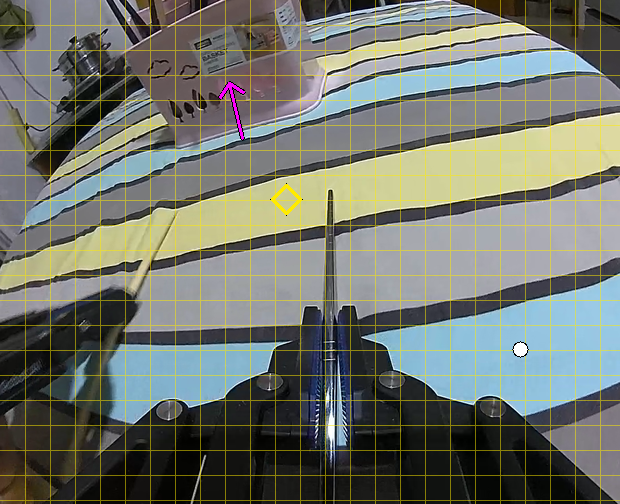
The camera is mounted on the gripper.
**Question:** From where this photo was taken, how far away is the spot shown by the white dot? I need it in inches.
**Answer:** 3.7

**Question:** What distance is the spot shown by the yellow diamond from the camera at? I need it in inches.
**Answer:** 7.1

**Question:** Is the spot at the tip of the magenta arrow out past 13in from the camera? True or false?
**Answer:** false

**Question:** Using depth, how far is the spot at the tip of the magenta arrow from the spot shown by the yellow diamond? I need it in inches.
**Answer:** 4.8

